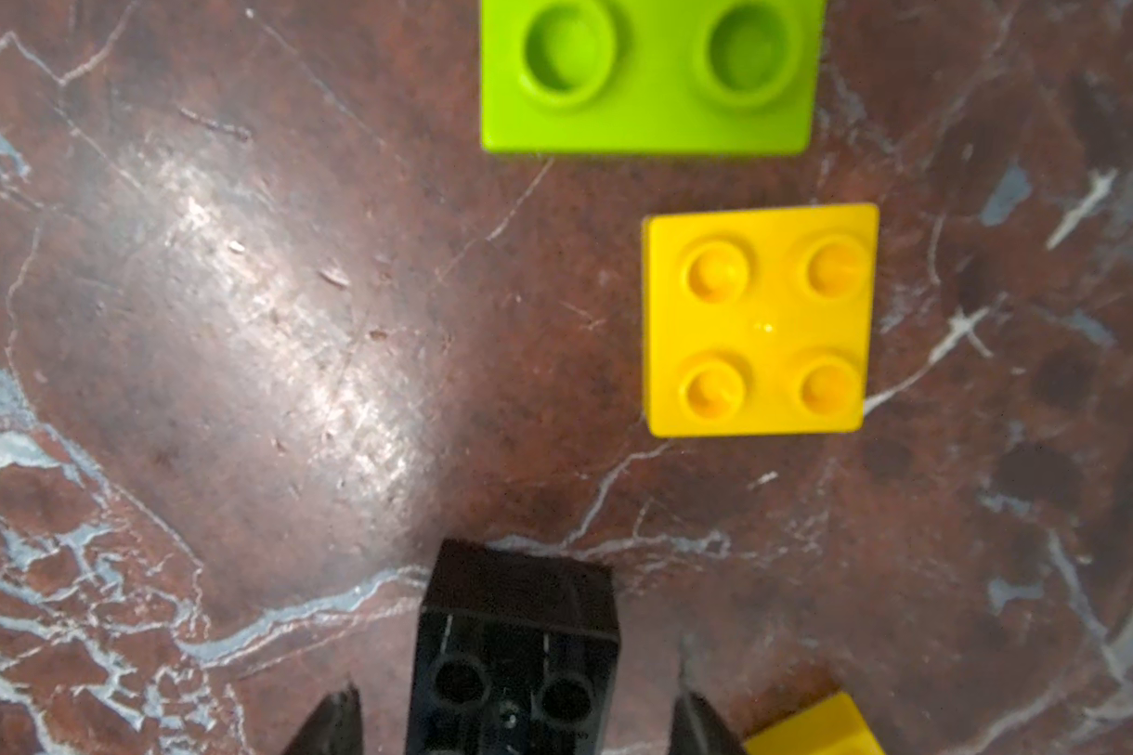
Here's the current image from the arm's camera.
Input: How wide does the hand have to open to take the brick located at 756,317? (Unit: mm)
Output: About 33 mm
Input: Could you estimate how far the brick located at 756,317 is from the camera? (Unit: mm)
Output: About 93 mm
